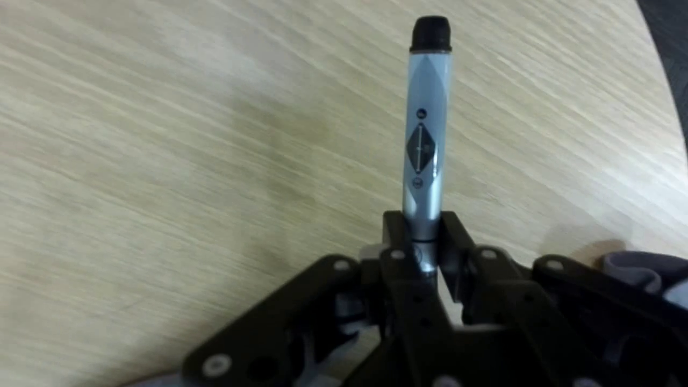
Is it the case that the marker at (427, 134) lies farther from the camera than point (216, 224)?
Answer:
No.
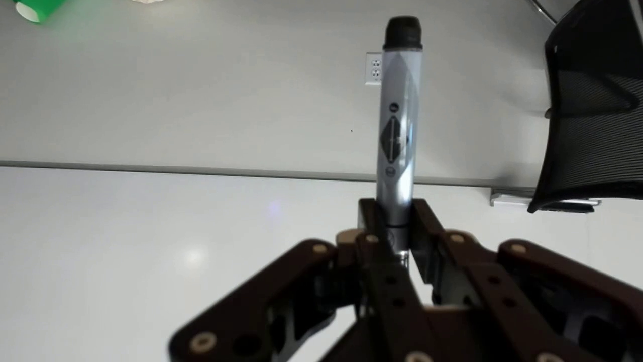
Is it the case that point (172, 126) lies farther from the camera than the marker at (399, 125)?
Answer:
Yes.
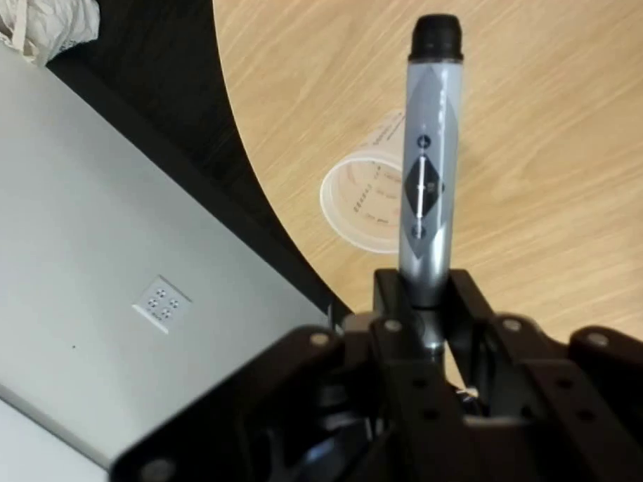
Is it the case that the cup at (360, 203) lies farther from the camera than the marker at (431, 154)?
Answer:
Yes.
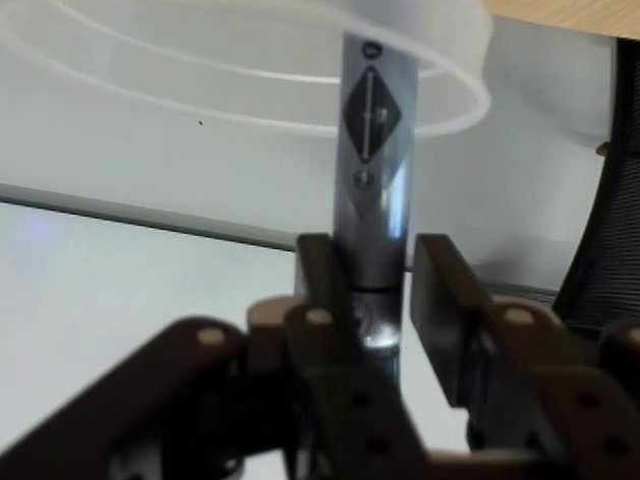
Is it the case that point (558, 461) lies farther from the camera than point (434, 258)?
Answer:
No.
